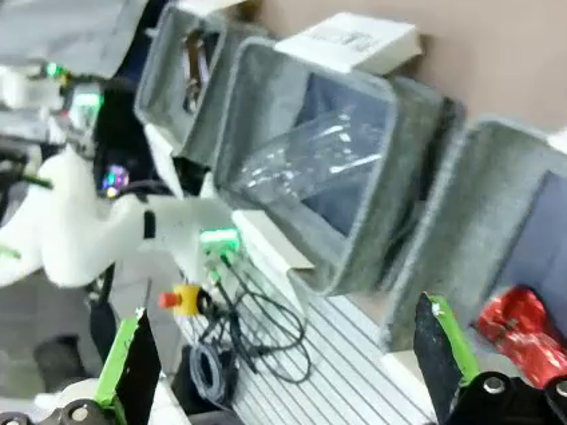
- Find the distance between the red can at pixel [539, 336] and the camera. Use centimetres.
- 35.5 centimetres
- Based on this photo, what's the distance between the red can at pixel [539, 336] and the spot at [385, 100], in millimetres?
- 292 millimetres
